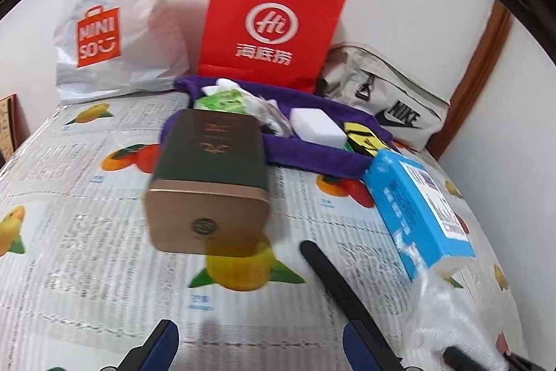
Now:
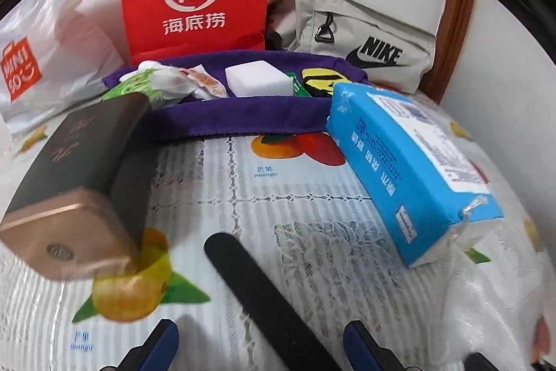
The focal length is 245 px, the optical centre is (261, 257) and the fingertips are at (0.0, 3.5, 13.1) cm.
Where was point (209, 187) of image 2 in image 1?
[292, 206]
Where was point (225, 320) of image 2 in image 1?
[315, 296]
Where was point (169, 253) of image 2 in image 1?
[271, 247]
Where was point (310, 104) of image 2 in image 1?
[358, 159]
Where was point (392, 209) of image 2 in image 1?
[406, 243]
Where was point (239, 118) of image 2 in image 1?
[311, 159]
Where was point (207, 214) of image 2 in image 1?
[294, 225]
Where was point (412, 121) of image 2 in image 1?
[425, 187]
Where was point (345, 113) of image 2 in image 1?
[383, 173]
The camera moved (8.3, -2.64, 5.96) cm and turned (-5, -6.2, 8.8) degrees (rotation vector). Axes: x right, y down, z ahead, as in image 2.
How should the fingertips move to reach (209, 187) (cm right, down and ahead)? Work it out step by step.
Match in image 1: (292, 206)
Lens distortion: small
Without the rotation = (292, 206) rotated by (5, 6.2, -8.8) degrees = (310, 176)
Disparity in x = 310 - 209 = 101 px
Pixels from centre = 310 - 261 = 49 px
Depth = (focal length · move right - pixels from centre · move ahead) / disparity = (245 · 8.3 - 49 · 5.96) / 101 = (2033.5 - 292.04) / 101 = 1741.46 / 101 = 17.2 cm
Right of the camera ≈ -3.8 cm
Down from the camera ≈ -5.2 cm
From the fingertips = (right, down, depth) - fingertips = (-3.8, -5.2, 17.2) - (0.0, 3.5, 13.1) = (-3.8, -8.7, 4.1) cm
Is that point where the fingertips would close? no
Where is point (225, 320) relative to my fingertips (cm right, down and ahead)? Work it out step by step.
Match in image 1: (315, 296)
Lens distortion: small
Without the rotation = (315, 296) rotated by (5, 6.2, -8.8) degrees = (347, 264)
Disparity in x = 347 - 225 = 122 px
Pixels from centre = 347 - 261 = 86 px
Depth = (focal length · move right - pixels from centre · move ahead) / disparity = (245 · 8.3 - 86 · 5.96) / 122 = (2033.5 - 512.56) / 122 = 1520.94 / 122 = 12.5 cm
Right of the camera = (x - centre x) · depth / focal length = (225 - 261) · 12.5 / 245 = -1.8 cm
Down from the camera = (y - centre y) · depth / focal length = (320 - 257) · 12.5 / 245 = 3.2 cm
From the fingertips = (right, down, depth) - fingertips = (-1.8, 3.2, 12.5) - (0.0, 3.5, 13.1) = (-1.8, -0.3, -0.6) cm
Is that point where the fingertips would close? yes
